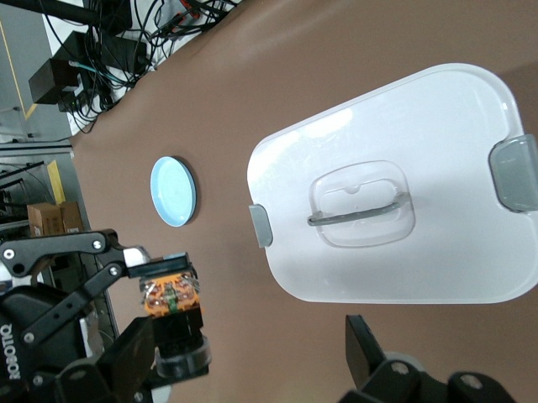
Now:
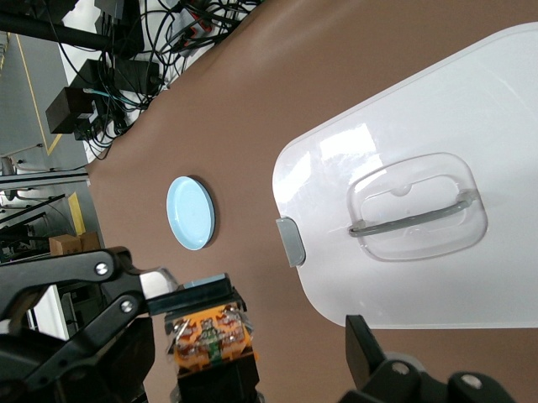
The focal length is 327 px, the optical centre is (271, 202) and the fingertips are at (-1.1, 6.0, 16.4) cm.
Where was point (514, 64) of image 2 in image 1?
[440, 95]
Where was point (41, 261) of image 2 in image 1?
[55, 237]
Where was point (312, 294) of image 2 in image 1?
[276, 271]
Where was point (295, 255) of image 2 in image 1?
[264, 238]
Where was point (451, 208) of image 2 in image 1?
[387, 208]
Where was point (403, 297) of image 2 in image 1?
[349, 277]
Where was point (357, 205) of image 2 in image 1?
[317, 198]
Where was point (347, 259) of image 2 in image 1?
[306, 244]
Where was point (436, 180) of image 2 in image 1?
[380, 183]
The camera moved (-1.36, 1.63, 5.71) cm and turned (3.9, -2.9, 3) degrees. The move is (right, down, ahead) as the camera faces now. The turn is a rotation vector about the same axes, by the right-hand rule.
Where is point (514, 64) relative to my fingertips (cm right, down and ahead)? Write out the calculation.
Same point in image 1: (440, 95)
Lens distortion: small
With the camera's turn undone = (440, 95) rotated by (-3.9, 2.9, -3) degrees = (452, 107)
Shift in x = 452 − 514 = -62 px
Pixels from centre = 452 − 271 = 181 px
Depth = (focal length × move right − pixels from centre × move ahead) / shift = (327 × (-1.36) − 181 × 5.71) / (-62) = (-444.72 − 1033.51) / (-62) = -1478.23 / (-62) = 23.8 cm
Right of the camera ≈ 17.9 cm
Down from the camera ≈ -10.3 cm
Offset = (right, down, depth) − fingertips = (17.9, -10.3, 23.8) − (-1.1, 6.0, 16.4) = (19.0, -16.3, 7.4) cm
Between the fingers? no
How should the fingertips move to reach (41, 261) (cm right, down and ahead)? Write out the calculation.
Same point in image 1: (55, 237)
Lens distortion: small
With the camera's turn undone = (55, 237) rotated by (-3.9, 2.9, -3) degrees = (79, 269)
Shift in x = 79 − 41 = 38 px
Pixels from centre = 79 − 271 = -192 px
Depth = (focal length × move right − pixels from centre × move ahead) / shift = (327 × (-1.36) − (-192) × 5.71) / 38 = (-444.72 − (-1096.32)) / 38 = 651.6 / 38 = 17.1 cm
Right of the camera = (x − centre x) × depth / focal length = (41 − 271) × 17.1 / 327 = -12.0 cm
Down from the camera = (y − centre y) × depth / focal length = (261 − 202) × 17.1 / 327 = 3.1 cm
Offset = (right, down, depth) − fingertips = (-12.0, 3.1, 17.1) − (-1.1, 6.0, 16.4) = (-10.9, -2.9, 0.7) cm
Between the fingers? no
